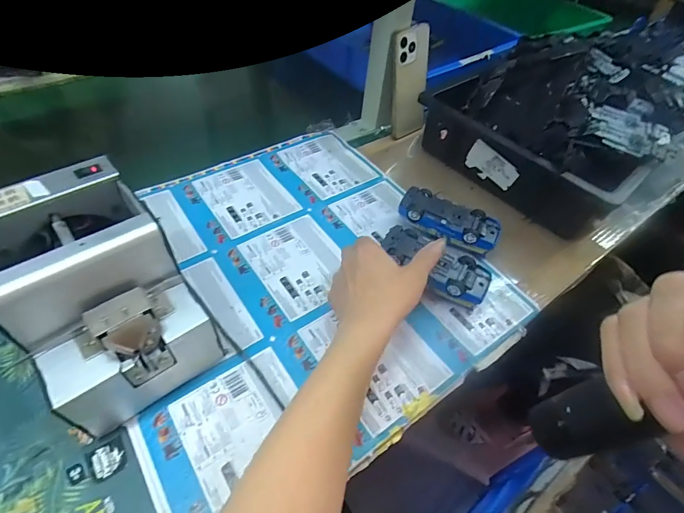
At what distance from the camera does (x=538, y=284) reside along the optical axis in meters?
0.524

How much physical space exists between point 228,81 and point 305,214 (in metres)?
0.753

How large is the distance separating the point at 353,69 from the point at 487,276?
532 mm

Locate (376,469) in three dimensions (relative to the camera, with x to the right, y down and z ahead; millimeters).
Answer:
(97, 601, 1069)

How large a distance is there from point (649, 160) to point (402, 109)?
364mm

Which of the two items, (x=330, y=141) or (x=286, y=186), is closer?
(x=286, y=186)

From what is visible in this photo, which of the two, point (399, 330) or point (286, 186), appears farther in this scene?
point (286, 186)

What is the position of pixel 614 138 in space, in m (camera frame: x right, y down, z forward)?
(0.387, -0.167, 0.538)

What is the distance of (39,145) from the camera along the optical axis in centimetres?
123.6

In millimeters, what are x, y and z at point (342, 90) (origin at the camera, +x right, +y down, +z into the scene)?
(1, -349, 795)

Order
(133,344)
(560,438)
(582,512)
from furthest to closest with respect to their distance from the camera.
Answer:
1. (582,512)
2. (133,344)
3. (560,438)

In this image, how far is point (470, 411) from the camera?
1052mm

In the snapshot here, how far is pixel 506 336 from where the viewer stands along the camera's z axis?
1.405 ft

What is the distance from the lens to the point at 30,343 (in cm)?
29.8

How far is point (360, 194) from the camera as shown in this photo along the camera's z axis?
566mm

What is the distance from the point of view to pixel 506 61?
0.616 metres

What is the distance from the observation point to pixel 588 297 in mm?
858

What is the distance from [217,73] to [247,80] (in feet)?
0.303

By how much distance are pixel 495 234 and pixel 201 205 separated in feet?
1.304

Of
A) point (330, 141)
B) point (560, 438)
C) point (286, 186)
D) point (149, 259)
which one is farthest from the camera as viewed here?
point (330, 141)

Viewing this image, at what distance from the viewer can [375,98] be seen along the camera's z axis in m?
0.660

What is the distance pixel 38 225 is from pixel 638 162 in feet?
2.325

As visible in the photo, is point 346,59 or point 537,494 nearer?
point 537,494
